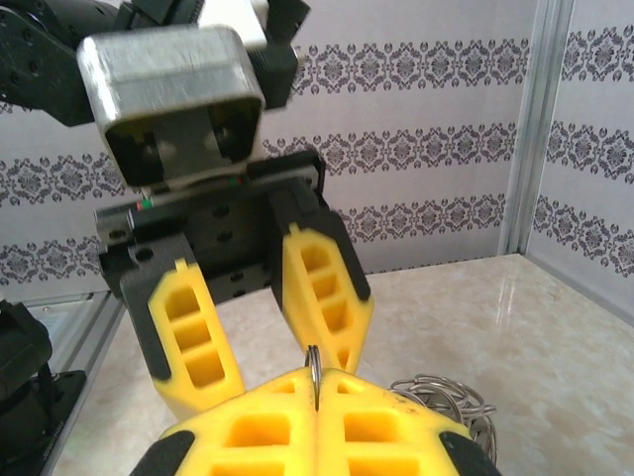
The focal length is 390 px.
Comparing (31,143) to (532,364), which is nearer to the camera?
(532,364)

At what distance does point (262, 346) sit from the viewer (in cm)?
52.2

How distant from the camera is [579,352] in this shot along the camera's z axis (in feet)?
1.579

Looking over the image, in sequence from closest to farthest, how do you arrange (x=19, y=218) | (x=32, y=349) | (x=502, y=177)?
(x=32, y=349)
(x=19, y=218)
(x=502, y=177)

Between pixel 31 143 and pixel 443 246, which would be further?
pixel 443 246

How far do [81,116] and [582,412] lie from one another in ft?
1.658

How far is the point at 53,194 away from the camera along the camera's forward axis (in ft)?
1.960

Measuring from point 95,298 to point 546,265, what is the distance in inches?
31.54

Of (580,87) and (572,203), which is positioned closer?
(580,87)

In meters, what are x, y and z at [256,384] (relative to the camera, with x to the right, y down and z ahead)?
(-0.072, 0.168, 0.459)

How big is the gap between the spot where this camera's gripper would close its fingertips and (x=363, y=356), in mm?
422

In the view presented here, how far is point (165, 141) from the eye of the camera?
0.111 m

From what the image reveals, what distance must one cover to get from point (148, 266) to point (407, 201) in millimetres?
637

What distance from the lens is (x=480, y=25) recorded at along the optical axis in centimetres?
62.5

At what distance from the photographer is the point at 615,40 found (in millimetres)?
551

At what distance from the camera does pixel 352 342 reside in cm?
14.0

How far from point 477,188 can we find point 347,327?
26.79 inches

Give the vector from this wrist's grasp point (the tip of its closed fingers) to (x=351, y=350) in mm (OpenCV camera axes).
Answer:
(11, 3, 46)

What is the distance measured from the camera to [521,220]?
76.0 centimetres

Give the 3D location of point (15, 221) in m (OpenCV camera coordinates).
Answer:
(-0.471, -0.032, 0.602)

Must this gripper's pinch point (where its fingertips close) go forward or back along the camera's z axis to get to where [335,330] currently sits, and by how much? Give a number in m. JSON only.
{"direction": "forward", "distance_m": 0.057}

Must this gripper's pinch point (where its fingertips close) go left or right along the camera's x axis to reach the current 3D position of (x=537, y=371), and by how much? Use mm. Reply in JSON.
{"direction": "right", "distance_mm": 260}

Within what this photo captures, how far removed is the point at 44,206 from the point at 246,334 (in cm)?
37.8

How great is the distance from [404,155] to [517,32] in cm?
26.9

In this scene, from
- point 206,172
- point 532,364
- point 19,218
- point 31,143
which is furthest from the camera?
point 19,218

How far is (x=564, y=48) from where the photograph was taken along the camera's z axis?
2.085 ft

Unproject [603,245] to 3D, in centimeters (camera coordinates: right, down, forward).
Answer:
(44.7, 0.5, 60.1)
